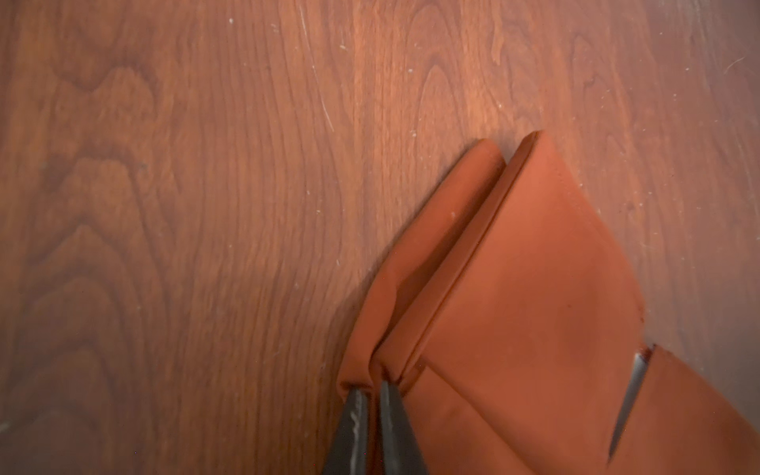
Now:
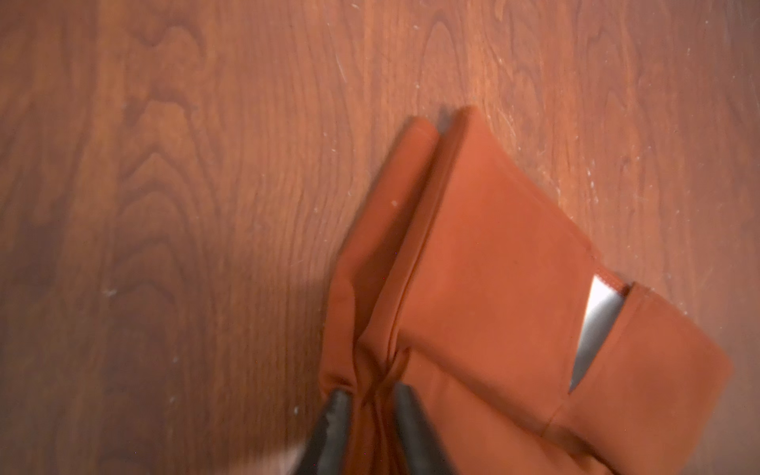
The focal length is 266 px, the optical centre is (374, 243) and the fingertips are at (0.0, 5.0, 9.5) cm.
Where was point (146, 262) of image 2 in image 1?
[59, 376]
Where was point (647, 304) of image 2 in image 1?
[671, 370]
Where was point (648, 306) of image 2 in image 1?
[672, 372]
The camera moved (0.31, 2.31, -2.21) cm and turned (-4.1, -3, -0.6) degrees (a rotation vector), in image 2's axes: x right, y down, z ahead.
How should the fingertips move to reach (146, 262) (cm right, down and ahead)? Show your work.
In image 1: (59, 376)
Lens distortion: small
With the camera's turn undone = (59, 376) rotated by (4.1, 3, 0.6) degrees = (98, 343)
Disparity in y = 343 − 262 = 81 px
Pixels from centre = 343 − 243 = 100 px
Depth = (focal length × move down − pixels from centre × move ahead) / disparity = (266 × 2.31 − 100 × (-2.21)) / 81 = (614.46 − (-221)) / 81 = 835.46 / 81 = 10.3 cm
Right of the camera = (x − centre x) × depth / focal length = (146 − 374) × 10.3 / 266 = -8.8 cm
Down from the camera = (y − centre y) × depth / focal length = (262 − 243) × 10.3 / 266 = 0.7 cm
From the fingertips = (right, down, depth) − fingertips = (-8.8, 0.7, 10.3) − (0.0, 5.0, 9.5) = (-8.8, -4.3, 0.8) cm
Would the fingertips close on that exact spot? no
